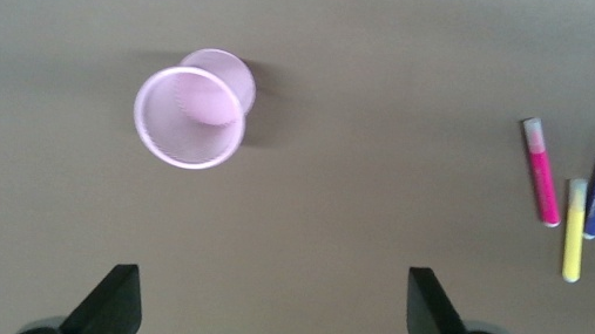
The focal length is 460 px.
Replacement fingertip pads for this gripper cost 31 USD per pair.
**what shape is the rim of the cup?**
The rim is round.

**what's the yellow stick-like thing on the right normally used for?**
Drawing or colouring

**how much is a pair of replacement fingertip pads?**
A pair costs 31 USD.

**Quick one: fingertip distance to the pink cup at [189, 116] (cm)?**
roughly 33.3 centimetres

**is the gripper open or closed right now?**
The gripper is open, with its two fingers spread well apart.

